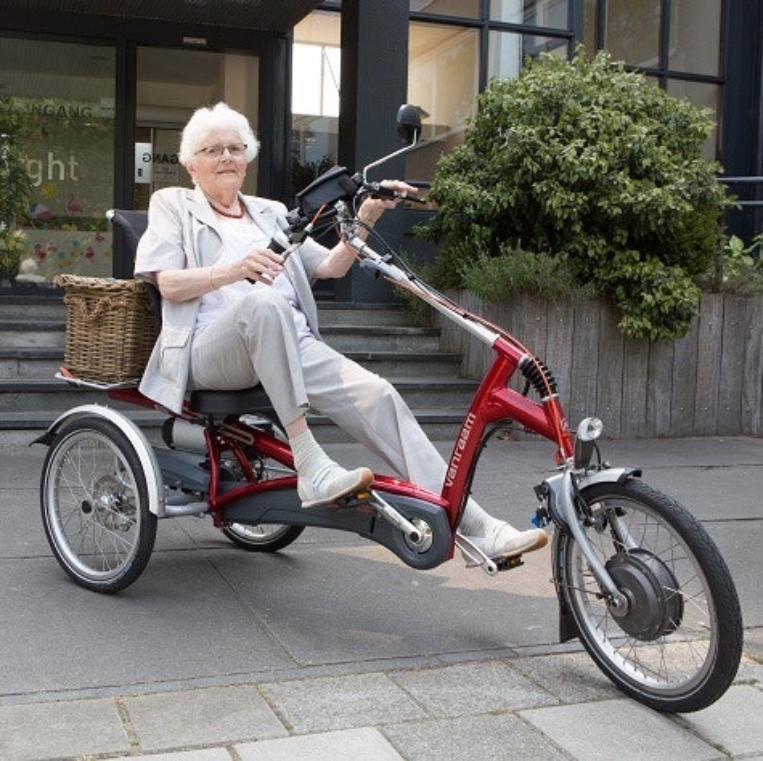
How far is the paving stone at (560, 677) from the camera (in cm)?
336.9
